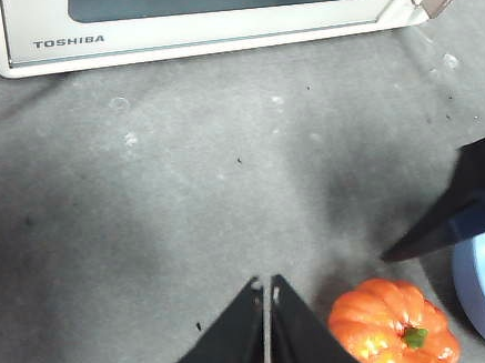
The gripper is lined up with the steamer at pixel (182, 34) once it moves 6.1 cm left and 3.6 cm up.
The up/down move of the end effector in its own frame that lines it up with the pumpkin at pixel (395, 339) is 12.1 cm down.
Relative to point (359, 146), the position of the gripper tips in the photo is lower.
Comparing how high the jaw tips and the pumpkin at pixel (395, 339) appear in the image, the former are higher.
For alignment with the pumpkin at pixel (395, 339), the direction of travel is right.
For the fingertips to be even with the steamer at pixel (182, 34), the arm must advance 25.8 cm.
